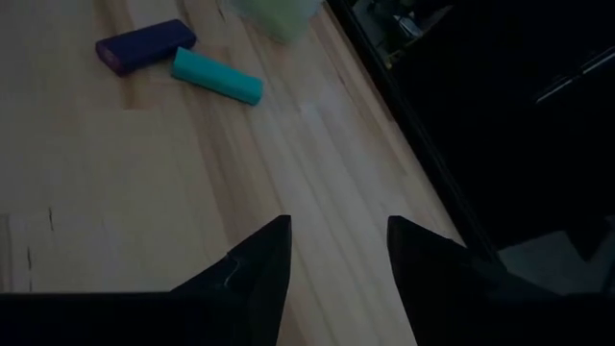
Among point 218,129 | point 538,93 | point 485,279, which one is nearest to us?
point 485,279

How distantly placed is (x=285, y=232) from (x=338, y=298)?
6.64 inches

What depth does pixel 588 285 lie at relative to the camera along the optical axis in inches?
98.10

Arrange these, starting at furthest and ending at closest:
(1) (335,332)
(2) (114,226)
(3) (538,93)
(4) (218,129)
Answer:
(3) (538,93)
(4) (218,129)
(1) (335,332)
(2) (114,226)

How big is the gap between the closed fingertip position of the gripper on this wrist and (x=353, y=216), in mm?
181

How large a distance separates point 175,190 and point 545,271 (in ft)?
9.059

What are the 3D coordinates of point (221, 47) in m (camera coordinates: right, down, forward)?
(-0.085, -0.124, 0.301)

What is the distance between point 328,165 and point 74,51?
21.7 centimetres

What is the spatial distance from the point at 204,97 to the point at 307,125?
0.102m

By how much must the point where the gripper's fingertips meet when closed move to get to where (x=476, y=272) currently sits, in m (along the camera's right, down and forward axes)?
(0.024, 0.002, -0.045)

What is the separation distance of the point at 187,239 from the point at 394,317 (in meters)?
0.178

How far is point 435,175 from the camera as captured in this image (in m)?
0.385

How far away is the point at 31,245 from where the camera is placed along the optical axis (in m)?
0.156

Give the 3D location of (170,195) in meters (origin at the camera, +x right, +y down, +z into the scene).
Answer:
(-0.092, 0.013, 0.206)

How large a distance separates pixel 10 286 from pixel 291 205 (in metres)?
0.170

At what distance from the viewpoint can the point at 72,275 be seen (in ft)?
0.520

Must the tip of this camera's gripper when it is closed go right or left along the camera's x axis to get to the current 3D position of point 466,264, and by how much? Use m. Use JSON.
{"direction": "right", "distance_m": 0.024}

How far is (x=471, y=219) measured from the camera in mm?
368

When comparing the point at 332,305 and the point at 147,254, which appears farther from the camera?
the point at 332,305

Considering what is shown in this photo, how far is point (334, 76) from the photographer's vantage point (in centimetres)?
38.5

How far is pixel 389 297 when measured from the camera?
265 millimetres

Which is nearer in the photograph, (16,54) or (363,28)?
(16,54)

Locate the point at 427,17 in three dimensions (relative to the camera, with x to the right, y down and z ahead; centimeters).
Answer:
(111.2, -149.1, 291.5)

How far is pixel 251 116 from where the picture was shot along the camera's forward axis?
0.913ft

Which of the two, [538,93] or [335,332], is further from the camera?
[538,93]

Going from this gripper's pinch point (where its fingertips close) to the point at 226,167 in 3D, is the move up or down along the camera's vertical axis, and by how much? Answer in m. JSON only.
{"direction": "up", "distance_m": 0.025}

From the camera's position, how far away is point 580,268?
254.5 cm
